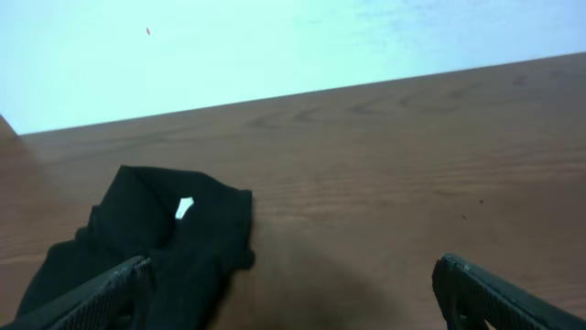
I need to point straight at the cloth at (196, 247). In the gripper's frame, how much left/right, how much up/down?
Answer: left by 10.2 cm / down by 14.0 cm
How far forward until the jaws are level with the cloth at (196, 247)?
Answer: 16.7 cm
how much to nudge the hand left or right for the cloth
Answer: left by 10.2 cm
